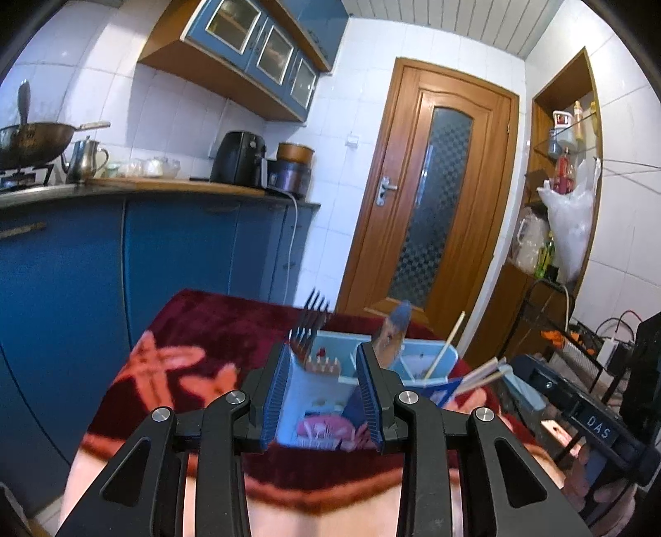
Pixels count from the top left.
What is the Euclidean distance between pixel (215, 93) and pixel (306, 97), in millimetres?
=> 586 millimetres
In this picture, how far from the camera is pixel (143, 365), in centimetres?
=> 25.0 centimetres
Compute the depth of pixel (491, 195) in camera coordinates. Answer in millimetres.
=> 1223 millimetres
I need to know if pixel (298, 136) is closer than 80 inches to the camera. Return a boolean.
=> true
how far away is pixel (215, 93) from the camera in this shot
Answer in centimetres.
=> 99.1 centimetres
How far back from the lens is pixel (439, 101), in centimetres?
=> 117.0 centimetres
